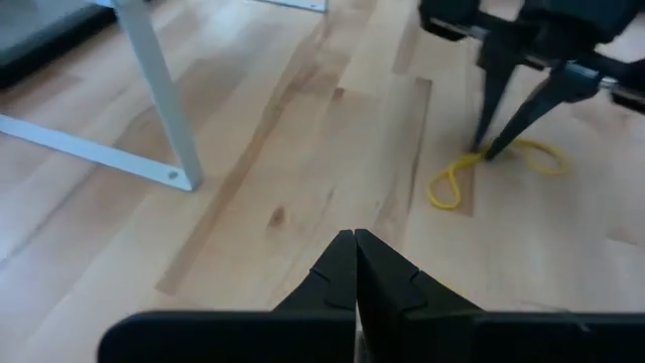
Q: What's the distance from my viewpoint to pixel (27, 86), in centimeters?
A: Maybe 29.3 centimeters.
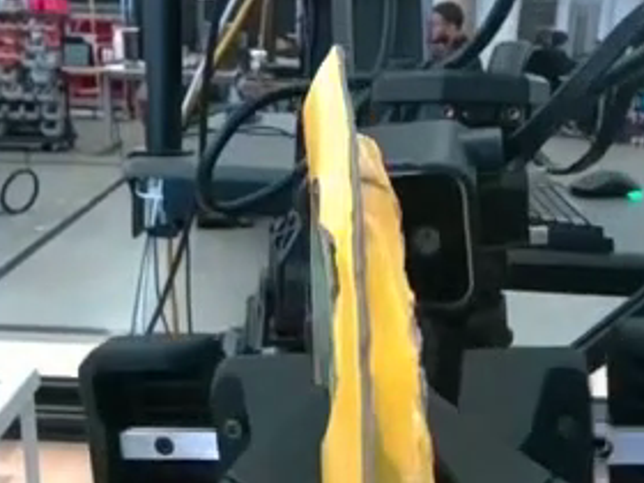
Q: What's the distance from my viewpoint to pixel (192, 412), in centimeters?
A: Maybe 21.2 centimeters.
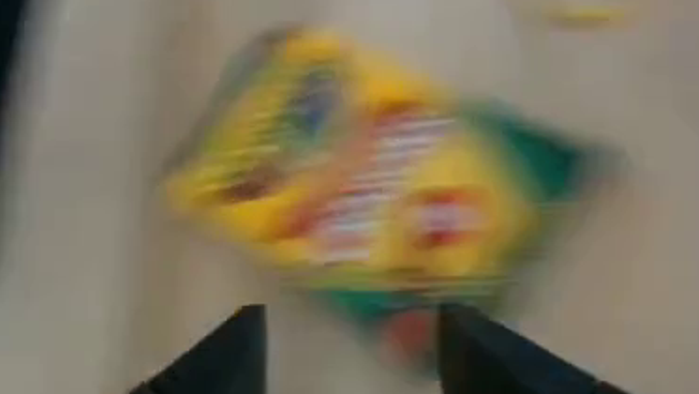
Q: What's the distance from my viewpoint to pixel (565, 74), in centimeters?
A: Maybe 18.6 centimeters.
